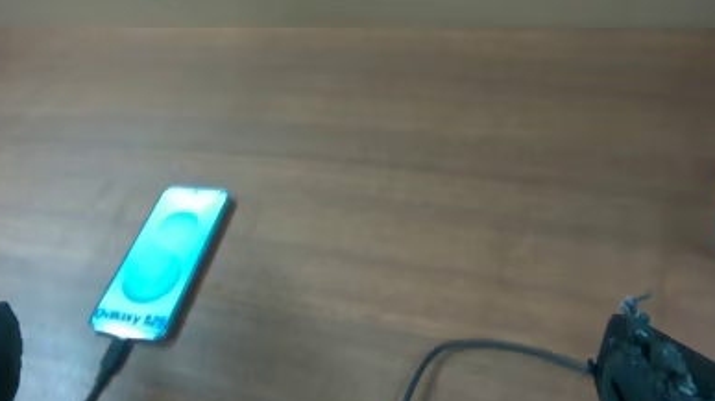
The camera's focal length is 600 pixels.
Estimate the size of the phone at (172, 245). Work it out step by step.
Physical span ≈ 14.5 cm
Endpoints: (127, 338), (201, 189)
Span in the image = √((201 - 127)² + (338 - 189)²) = 166 px
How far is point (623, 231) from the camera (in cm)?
44.3
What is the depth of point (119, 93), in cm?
71.6
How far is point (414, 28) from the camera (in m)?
0.703
